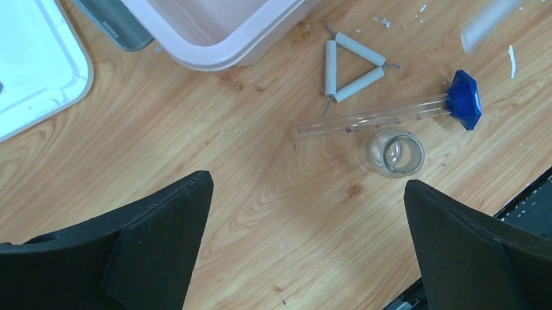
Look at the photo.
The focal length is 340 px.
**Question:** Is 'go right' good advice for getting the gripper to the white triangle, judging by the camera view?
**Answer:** yes

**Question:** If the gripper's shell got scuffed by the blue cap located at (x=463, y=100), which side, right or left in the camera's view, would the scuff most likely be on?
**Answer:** right

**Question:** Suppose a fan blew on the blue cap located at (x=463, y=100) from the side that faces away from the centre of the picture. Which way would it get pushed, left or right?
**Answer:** left

